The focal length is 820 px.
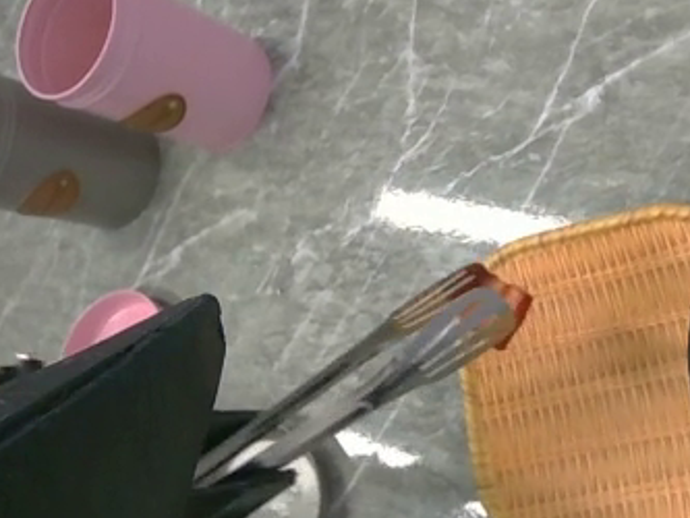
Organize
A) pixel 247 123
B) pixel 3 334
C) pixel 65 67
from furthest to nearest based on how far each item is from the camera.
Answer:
pixel 3 334 → pixel 247 123 → pixel 65 67

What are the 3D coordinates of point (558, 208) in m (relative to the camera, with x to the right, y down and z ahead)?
(0.141, -0.033, 0.524)

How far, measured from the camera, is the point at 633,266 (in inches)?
18.68

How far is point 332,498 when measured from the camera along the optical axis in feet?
1.971

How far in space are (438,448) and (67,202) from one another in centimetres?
36.6

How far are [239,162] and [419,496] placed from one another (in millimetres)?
311

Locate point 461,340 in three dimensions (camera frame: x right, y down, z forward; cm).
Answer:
(5.7, 4.0, 39.7)

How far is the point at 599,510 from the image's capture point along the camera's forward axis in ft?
1.545

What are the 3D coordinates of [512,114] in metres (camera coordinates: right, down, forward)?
(0.116, -0.100, 0.553)

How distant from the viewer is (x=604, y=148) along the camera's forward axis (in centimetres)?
51.0

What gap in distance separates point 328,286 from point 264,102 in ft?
0.559

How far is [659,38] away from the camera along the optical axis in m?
0.496

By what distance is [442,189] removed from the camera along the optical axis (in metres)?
0.579

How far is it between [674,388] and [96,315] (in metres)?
0.496

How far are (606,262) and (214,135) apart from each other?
0.342 meters

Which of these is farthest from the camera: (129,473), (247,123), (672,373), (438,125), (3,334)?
(3,334)

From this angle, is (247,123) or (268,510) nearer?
(268,510)

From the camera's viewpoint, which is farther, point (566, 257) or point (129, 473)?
point (566, 257)

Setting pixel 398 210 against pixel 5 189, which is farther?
pixel 5 189

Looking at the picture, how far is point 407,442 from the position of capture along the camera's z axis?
57.0 cm

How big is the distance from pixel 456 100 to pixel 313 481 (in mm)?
293

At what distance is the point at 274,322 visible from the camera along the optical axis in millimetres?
653

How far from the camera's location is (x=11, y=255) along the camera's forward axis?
86.4 centimetres
